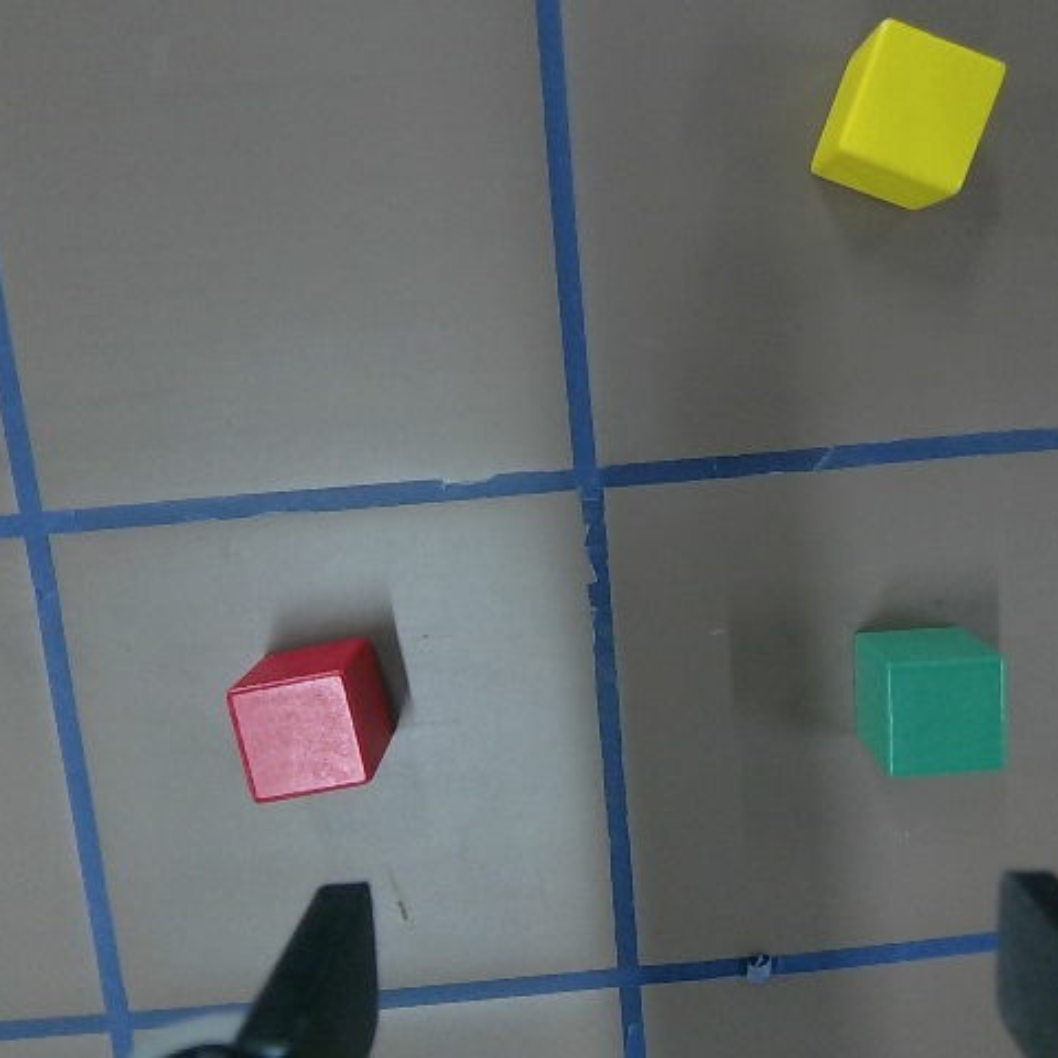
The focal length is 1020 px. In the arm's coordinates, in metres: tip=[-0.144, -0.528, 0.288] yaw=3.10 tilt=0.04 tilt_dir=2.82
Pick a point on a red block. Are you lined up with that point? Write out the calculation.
Red block: pixel (311, 710)
Going straight down, the gripper lands at: (606, 580)
Offset right in the picture ≈ -0.119 m
Offset up in the picture ≈ -0.040 m
Picture right, in the arm's axes = (cos(yaw), sin(yaw)) = (cos(3.10), sin(3.10)) = (-0.999, 0.042)
Picture up, in the arm's axes = (-sin(yaw), cos(yaw)) = (-0.042, -0.999)
Move = offset right · picture right + offset up · picture up = -0.119 · (-0.999, 0.042) + (-0.040) · (-0.042, -0.999) = (0.121, 0.035) m
Goal = tip + move = (-0.144, -0.528) + (0.121, 0.035) = (-0.023, -0.493) m
Distance to move = √(0.121² + 0.035²) = 0.126 m
Lined up (within 0.02 m)? 0.126 ≥ 0.02, so no
